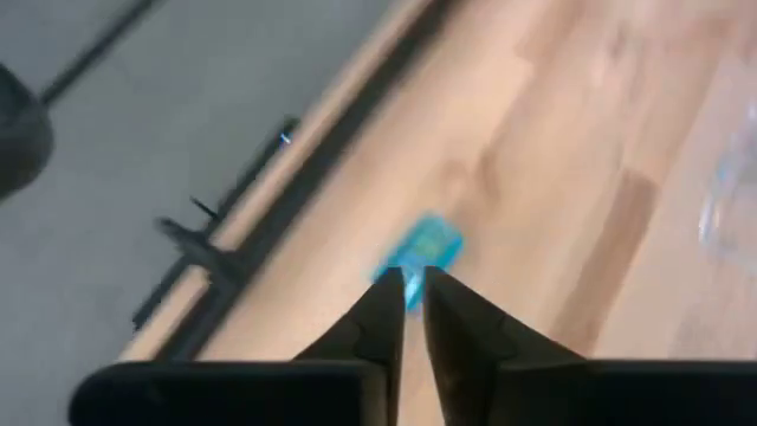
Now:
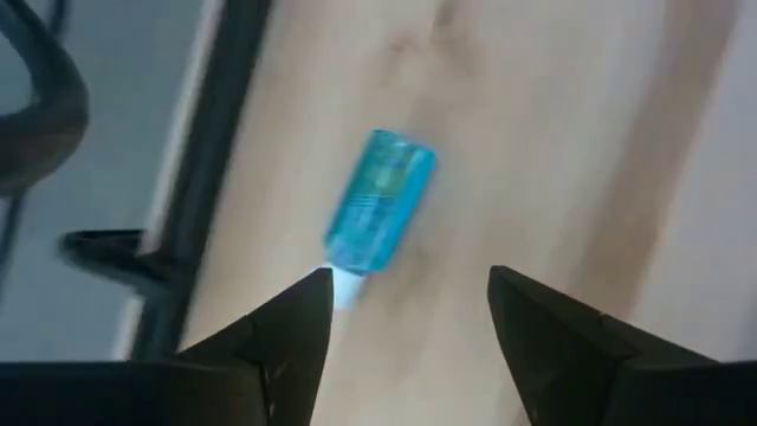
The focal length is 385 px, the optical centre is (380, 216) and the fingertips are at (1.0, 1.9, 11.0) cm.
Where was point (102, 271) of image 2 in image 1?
[187, 246]
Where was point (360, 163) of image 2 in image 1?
[414, 232]
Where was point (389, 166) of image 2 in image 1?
[434, 239]
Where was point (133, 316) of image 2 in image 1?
[187, 296]
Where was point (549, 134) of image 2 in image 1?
[540, 249]
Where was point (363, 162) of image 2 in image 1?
[417, 232]
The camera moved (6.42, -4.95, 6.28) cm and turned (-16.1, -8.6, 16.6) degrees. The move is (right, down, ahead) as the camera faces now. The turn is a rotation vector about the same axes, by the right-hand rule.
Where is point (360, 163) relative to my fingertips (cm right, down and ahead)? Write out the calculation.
Same point in image 1: (414, 232)
Lens distortion: small
Corrected for the turn = (414, 232) rotated by (16.1, 8.6, -16.6) degrees = (462, 102)
Parallax in x = 462 − 360 = 102 px
Pixels from centre = 462 − 380 = 82 px
Depth = (focal length × move right − pixels from centre × move ahead) ÷ parallax = (385 × 6.42 − 82 × 6.28) ÷ 102 = (2471.7 − 514.96) ÷ 102 = 1956.74 ÷ 102 = 19.2 cm
Right of the camera = (x − centre x) × depth ÷ focal length = (360 − 380) × 19.2 ÷ 385 = -1.0 cm
Down from the camera = (y − centre y) × depth ÷ focal length = (163 − 216) × 19.2 ÷ 385 = -2.6 cm
Offset = (right, down, depth) − fingertips = (-1.0, -2.6, 19.2) − (1.0, 1.9, 11.0) = (-2.0, -4.5, 8.2) cm
Between the fingers? no
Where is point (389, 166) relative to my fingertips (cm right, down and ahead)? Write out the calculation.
Same point in image 1: (434, 239)
Lens distortion: small
Corrected for the turn = (434, 239) rotated by (16.1, 8.6, -16.6) degrees = (485, 103)
Parallax in x = 485 − 389 = 96 px
Pixels from centre = 485 − 380 = 105 px
Depth = (focal length × move right − pixels from centre × move ahead) ÷ parallax = (385 × 6.42 − 105 × 6.28) ÷ 96 = (2471.7 − 659.4) ÷ 96 = 1812.3 ÷ 96 = 18.9 cm
Right of the camera = (x − centre x) × depth ÷ focal length = (389 − 380) × 18.9 ÷ 385 = 0.4 cm
Down from the camera = (y − centre y) × depth ÷ focal length = (166 − 216) × 18.9 ÷ 385 = -2.5 cm
Offset = (right, down, depth) − fingertips = (0.4, -2.5, 18.9) − (1.0, 1.9, 11.0) = (-0.6, -4.4, 7.9) cm
Between the fingers? no
